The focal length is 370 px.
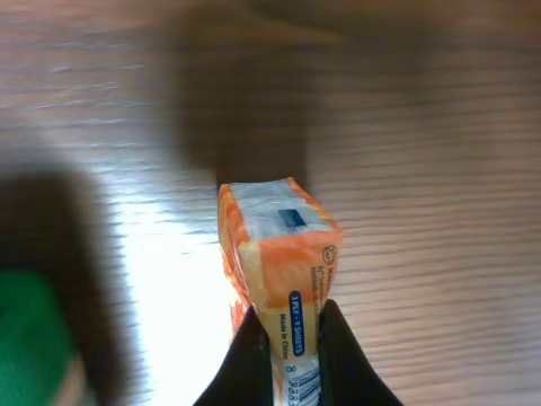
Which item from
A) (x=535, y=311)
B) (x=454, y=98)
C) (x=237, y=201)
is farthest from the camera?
(x=535, y=311)

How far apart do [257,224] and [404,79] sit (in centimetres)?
7.8

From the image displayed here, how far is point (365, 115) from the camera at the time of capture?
0.124m

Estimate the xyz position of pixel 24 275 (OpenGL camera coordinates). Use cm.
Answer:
(-7.5, -2.2, -11.4)

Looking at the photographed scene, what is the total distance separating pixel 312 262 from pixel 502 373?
156 mm

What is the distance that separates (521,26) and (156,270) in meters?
0.153

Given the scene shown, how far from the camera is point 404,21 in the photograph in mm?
117

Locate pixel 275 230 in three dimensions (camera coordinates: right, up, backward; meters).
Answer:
(0.001, -0.006, -0.081)

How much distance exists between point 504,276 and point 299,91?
0.394ft

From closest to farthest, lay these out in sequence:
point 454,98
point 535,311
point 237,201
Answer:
1. point 237,201
2. point 454,98
3. point 535,311

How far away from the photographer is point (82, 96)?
11.0 centimetres

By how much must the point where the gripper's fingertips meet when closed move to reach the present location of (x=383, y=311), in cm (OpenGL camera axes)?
(4.3, -1.1, -5.5)

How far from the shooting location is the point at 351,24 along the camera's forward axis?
11.5 centimetres

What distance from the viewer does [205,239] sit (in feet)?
0.423

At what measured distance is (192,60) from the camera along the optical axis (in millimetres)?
111

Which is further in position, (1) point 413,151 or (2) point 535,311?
(2) point 535,311

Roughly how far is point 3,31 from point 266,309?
0.104 m

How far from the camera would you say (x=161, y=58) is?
110 millimetres

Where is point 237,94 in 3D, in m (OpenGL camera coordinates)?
(-0.010, 0.034, -0.116)

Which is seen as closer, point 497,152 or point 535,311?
point 497,152

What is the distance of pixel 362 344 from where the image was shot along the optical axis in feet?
0.502

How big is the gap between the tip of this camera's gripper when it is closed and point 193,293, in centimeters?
5.1

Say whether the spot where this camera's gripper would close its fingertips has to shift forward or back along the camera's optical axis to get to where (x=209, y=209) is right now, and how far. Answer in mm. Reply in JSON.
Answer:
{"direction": "forward", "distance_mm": 31}

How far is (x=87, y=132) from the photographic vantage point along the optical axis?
0.371 ft

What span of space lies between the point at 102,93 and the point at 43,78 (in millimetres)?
16

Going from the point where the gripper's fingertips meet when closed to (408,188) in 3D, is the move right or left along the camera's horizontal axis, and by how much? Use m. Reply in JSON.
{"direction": "right", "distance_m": 0.048}
